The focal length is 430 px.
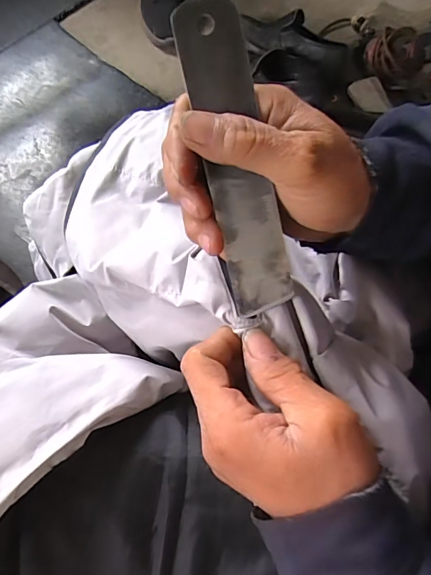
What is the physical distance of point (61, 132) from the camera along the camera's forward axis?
859 millimetres

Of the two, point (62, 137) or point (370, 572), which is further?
point (62, 137)

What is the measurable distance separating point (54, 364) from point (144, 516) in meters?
0.13

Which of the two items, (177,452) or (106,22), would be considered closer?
(177,452)

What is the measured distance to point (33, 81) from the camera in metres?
0.88

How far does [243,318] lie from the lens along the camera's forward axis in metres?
0.24

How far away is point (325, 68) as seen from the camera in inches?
32.06

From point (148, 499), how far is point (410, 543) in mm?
163

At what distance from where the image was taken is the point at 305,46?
0.82 metres

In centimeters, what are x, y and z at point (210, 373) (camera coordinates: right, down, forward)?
(-0.3, 4.6, 22.6)

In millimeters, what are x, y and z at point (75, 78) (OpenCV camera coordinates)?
(-290, -427, 895)

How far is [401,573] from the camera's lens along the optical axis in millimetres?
193

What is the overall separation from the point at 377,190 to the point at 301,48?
2.321 ft

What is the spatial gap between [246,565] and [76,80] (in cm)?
91.7

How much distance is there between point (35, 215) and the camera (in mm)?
378

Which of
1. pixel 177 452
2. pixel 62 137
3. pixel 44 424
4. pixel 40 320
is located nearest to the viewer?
pixel 44 424

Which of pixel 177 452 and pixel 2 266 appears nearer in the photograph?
pixel 177 452

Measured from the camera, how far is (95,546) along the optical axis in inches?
10.74

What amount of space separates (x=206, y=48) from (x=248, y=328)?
14.5cm

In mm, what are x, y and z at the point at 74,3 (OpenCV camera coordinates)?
(-298, -596, 920)

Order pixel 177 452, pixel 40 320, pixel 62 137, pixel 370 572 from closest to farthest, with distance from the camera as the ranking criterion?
pixel 370 572
pixel 177 452
pixel 40 320
pixel 62 137

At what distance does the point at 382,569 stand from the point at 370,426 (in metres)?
0.07

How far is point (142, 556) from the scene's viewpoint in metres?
0.28
